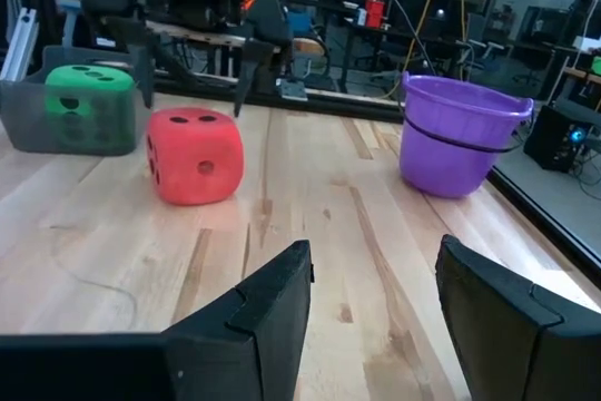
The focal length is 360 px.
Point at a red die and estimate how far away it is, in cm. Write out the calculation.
Location: (195, 148)
Edges: (148, 156), (243, 156)
Size in the image = 243 - 148 = 95 px
True size ≈ 8.9 cm
Distance = focal length * true size / size in the image = 360 * 8.9 / 95 = 33.7 cm
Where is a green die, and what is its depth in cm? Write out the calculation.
Location: (88, 89)
Edges: (90, 66), (90, 153)
Size in the image = 153 - 66 = 87 px
True size ≈ 10.2 cm
Distance = focal length * true size / size in the image = 360 * 10.2 / 87 = 42.2 cm
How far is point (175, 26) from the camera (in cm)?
35.6
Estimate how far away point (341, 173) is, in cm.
50.7
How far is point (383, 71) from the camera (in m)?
4.377
